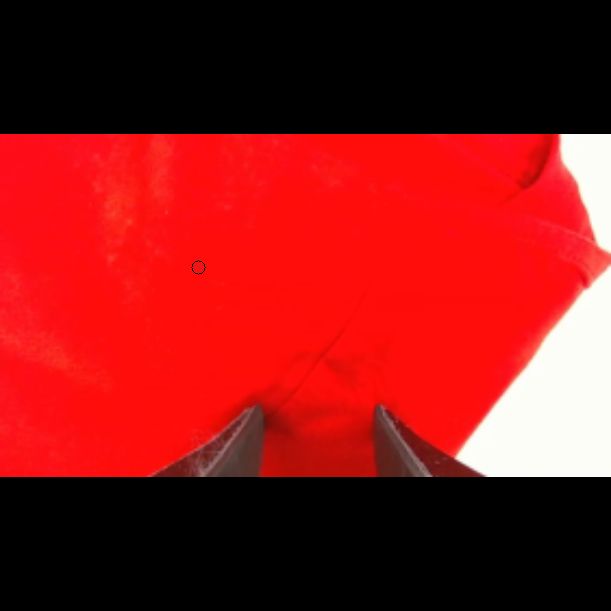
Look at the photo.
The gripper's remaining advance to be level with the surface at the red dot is forty-seven millimetres.
